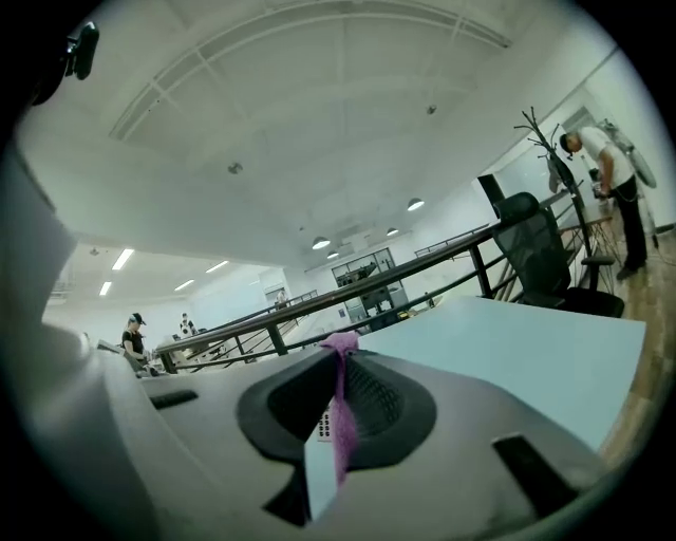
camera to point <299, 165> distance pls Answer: 2.87 m or so.
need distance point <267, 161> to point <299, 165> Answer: Just about 0.66 m.
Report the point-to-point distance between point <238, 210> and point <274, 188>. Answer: About 0.91 m, straight-line.
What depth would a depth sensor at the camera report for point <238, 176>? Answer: 2.47 m.
